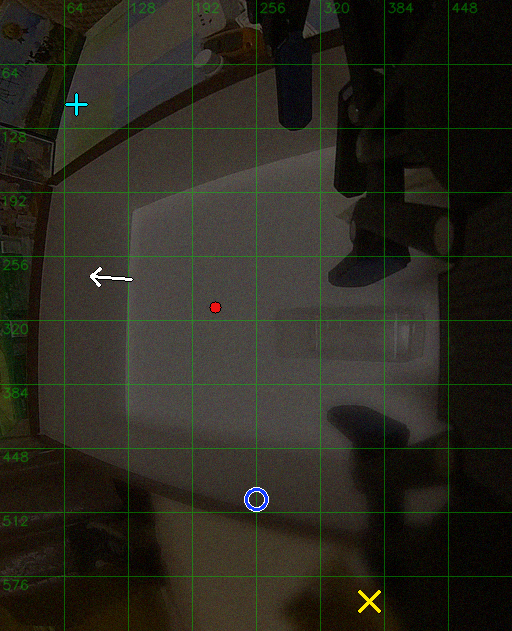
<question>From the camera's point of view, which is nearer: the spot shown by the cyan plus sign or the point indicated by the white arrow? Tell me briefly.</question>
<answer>The point indicated by the white arrow is closer.</answer>
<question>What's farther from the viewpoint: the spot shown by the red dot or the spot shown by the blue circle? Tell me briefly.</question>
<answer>The more distant is the spot shown by the red dot.</answer>
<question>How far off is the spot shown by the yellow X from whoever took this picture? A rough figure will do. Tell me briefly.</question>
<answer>Roughly 467 mm.</answer>
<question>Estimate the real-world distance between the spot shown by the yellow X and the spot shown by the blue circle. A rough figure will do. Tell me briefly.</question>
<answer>Around 501 mm.</answer>
